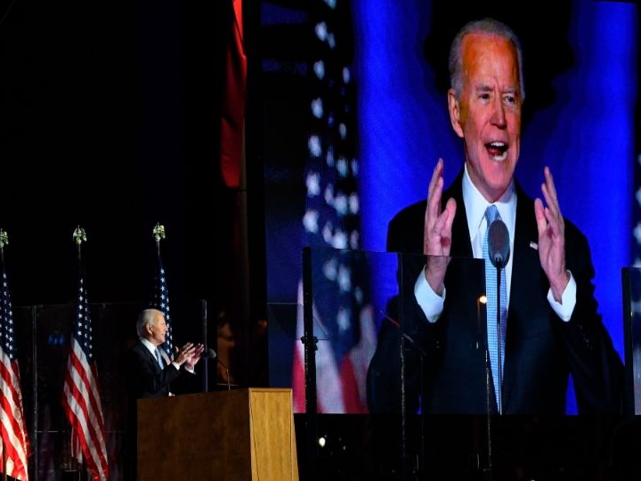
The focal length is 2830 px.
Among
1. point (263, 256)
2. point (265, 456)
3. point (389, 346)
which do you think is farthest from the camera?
point (263, 256)

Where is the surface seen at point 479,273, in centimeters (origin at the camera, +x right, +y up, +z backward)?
(96, -20, -1712)

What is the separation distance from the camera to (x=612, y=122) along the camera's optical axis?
22908 mm

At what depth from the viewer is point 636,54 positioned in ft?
76.2

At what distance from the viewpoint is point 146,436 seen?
14.0 metres

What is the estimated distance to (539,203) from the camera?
2234 cm

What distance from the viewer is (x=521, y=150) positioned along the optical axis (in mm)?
22288

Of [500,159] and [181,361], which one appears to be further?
[500,159]

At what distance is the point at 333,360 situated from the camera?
1548cm

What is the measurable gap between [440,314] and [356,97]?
447cm

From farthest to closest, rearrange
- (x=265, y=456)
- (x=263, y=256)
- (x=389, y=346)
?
(x=263, y=256)
(x=389, y=346)
(x=265, y=456)

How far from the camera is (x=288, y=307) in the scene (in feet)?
63.3

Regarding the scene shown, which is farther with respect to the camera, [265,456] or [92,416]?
[92,416]

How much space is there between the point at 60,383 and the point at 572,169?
222 inches

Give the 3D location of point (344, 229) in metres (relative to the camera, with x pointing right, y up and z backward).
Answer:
(0.17, 0.08, -20.16)

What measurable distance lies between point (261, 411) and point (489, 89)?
984cm

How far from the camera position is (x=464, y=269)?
1693 centimetres

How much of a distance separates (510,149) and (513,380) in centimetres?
214

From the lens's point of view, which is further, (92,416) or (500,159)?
(500,159)

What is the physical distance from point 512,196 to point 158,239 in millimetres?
3980

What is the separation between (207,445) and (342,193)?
7.28m

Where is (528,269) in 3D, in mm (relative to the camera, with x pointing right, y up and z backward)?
(1623, -226, -22086)

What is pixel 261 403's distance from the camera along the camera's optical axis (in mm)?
12607
